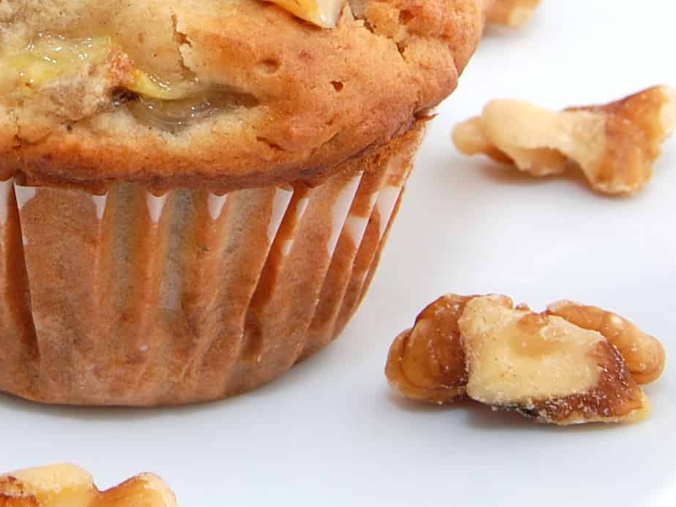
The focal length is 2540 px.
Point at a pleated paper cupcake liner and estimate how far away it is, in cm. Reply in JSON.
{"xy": [105, 270], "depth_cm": 25.1}
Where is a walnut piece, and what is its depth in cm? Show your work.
Position in the image: (527, 359)
Edges: (392, 347), (660, 371)
Apparent size = √((660 − 392)² + (371 − 347)²) = 269 px
Actual size ≈ 2.6 cm
Depth = focal length × actual size ÷ apparent size = 2540 × 2.6 ÷ 269 = 24.6 cm
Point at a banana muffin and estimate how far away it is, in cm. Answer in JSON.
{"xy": [110, 45], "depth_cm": 23.9}
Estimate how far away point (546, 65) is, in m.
0.30
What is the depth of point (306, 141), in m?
0.24
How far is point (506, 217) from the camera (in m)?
0.28
